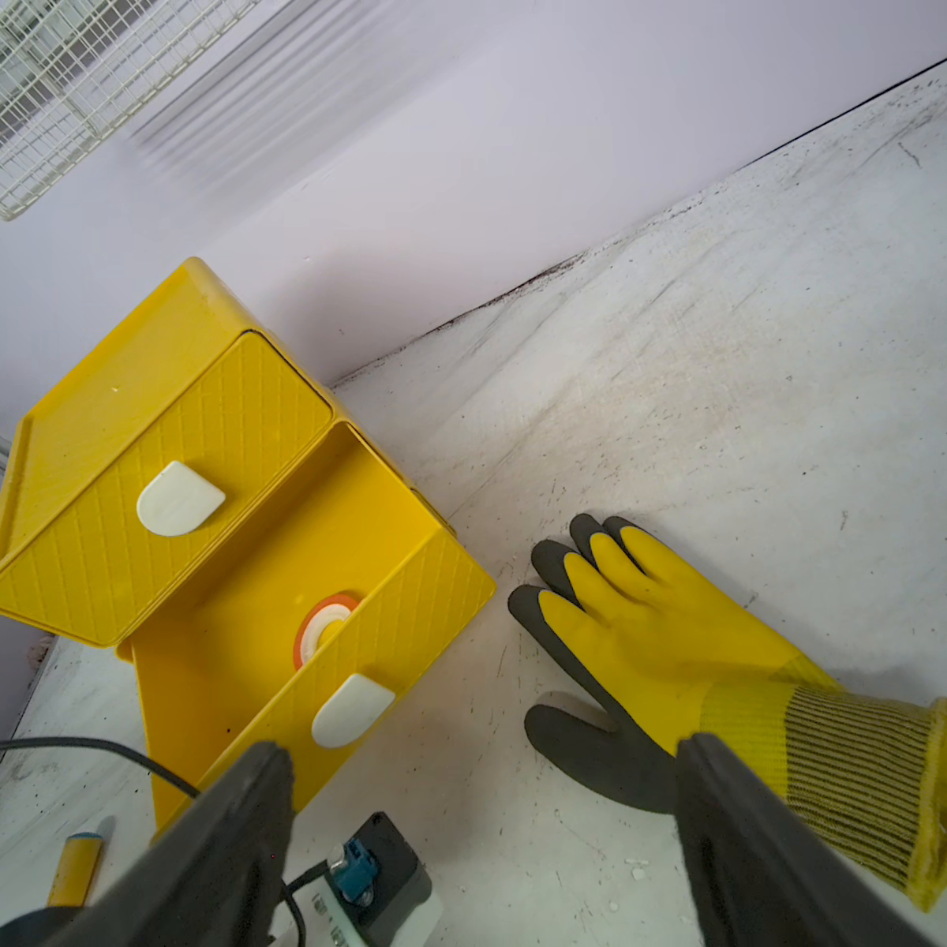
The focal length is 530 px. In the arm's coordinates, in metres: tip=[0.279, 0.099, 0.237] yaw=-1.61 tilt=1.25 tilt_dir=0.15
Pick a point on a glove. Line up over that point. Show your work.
Glove: at (671, 649)
Going straight down, the gripper lands at: (723, 897)
Gap right in the picture ≈ 0.007 m, ignoring height (the point only appears left of the landing spot because of the viewpoint)
Gap up in the picture ≈ 0.096 m
Picture right, in the arm's axes = (cos(yaw), sin(yaw)) = (cos(-1.61), sin(-1.61)) = (-0.039, -0.999)
Picture up, in the arm's axes = (-sin(yaw), cos(yaw)) = (0.999, -0.039)
Move = gap right · picture right + gap up · picture up = 0.007 · (-0.039, -0.999) + 0.096 · (0.999, -0.039) = (0.096, -0.011) m
Target = tip + move = (0.279, 0.099) + (0.096, -0.011) = (0.375, 0.088) m
Distance to move = √(0.096² + (-0.011)²) = 0.097 m
Lined up before the move (within 0.02 m)? 0.097 ≥ 0.02, so no
